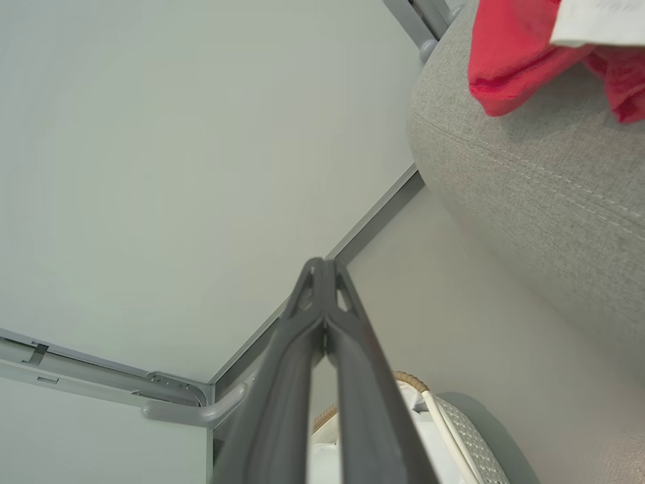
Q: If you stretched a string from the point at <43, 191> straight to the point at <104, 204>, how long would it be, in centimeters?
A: 9.4
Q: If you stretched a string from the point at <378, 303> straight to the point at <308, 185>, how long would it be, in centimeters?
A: 28.4
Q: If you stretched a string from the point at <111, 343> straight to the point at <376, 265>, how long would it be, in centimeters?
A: 64.1
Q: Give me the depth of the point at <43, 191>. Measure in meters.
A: 0.533
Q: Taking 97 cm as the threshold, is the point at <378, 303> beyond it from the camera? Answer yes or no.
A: no
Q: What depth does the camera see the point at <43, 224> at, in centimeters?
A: 56.2
